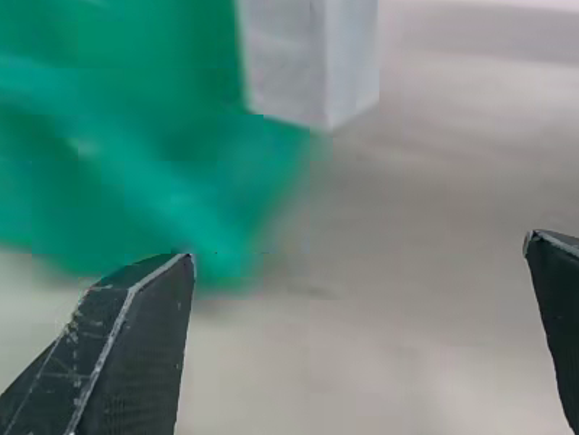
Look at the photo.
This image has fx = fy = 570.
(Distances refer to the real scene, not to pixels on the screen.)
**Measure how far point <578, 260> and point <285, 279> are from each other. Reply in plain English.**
The distance of point <578, 260> from point <285, 279> is about 8.8 cm.

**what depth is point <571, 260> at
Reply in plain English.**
Judging by eye, point <571, 260> is 8.4 cm from the camera.

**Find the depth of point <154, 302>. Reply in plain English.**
Point <154, 302> appears at a camera distance of 7.9 cm.

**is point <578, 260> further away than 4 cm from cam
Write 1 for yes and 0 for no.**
1

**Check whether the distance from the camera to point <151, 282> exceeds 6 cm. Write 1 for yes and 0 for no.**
1

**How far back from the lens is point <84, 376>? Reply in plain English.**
The distance from the camera to point <84, 376> is 6.2 cm.

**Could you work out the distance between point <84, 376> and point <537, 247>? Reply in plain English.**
Point <84, 376> and point <537, 247> sit about 7.4 cm from each other.

